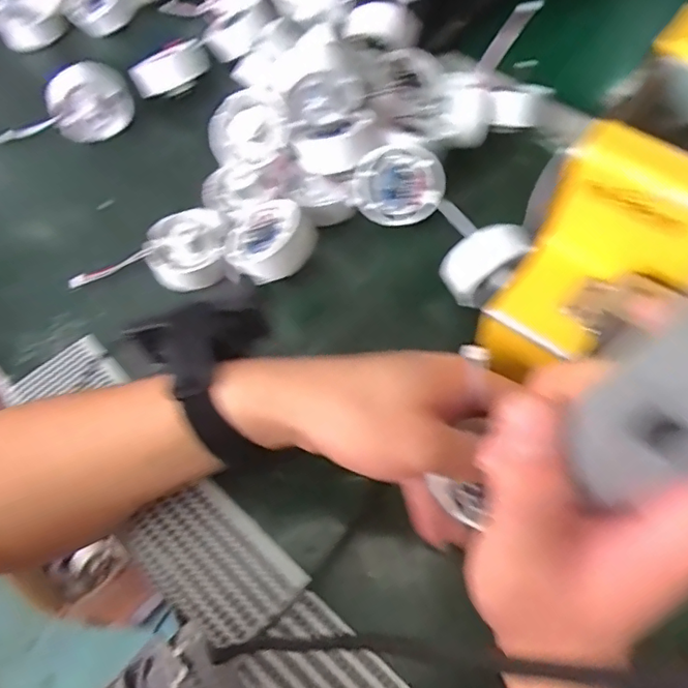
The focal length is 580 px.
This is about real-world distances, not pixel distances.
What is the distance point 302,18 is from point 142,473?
39.2cm

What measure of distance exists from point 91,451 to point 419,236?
24.9cm

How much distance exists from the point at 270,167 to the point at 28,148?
0.827 feet

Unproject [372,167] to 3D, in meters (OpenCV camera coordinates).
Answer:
(0.020, -0.122, 0.396)

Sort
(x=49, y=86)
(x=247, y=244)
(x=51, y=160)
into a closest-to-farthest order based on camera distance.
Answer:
(x=247, y=244) < (x=49, y=86) < (x=51, y=160)

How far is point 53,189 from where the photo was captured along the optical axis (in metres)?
0.563

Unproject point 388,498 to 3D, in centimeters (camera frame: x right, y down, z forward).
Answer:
(2.5, 8.6, 32.7)

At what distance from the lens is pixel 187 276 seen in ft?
1.309

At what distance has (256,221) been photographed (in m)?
0.401

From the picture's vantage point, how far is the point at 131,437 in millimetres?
278

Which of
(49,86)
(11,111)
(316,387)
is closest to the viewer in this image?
(316,387)

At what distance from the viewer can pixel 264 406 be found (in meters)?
0.262

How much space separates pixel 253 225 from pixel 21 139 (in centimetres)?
25.8

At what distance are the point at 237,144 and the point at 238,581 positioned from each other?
295 mm

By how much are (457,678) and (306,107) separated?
1.140 feet

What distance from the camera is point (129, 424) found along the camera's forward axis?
0.914 feet

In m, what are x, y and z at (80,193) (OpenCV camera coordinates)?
(-0.258, -0.147, 0.564)

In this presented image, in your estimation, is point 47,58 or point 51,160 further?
point 47,58

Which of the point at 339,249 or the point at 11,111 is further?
the point at 11,111

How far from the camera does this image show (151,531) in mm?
329

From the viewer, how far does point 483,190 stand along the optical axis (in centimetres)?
43.9

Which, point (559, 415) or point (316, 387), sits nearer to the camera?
point (559, 415)

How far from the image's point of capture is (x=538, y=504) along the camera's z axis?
15.9cm
